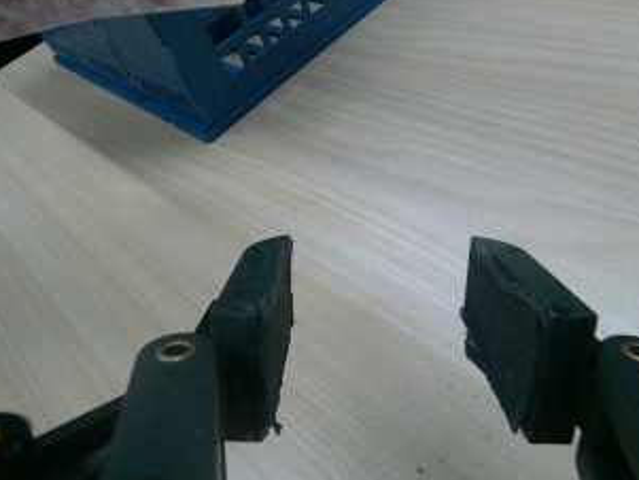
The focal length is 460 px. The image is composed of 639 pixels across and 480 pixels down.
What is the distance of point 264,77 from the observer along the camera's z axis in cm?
28.1

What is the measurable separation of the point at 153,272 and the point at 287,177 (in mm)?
78

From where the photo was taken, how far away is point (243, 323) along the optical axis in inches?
2.83

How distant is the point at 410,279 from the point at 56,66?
1.279 ft

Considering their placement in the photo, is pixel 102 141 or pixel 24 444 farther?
pixel 102 141

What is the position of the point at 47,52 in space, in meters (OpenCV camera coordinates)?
(-0.252, -0.175, 0.437)

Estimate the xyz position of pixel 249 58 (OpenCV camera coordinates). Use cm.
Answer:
(-4.0, -10.6, 27.0)

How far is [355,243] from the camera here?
0.635 feet

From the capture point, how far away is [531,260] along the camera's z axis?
0.280 feet

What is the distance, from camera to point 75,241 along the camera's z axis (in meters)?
0.247

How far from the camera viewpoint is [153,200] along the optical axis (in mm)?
250

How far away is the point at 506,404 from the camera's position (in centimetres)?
8.1

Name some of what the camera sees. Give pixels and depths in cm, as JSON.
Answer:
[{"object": "blue slatted basket", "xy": [196, 52], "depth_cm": 24.4}]

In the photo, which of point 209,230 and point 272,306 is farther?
point 209,230

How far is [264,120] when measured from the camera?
0.269m

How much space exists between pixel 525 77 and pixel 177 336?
222mm

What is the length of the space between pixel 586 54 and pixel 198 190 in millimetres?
210

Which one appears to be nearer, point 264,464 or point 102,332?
point 264,464
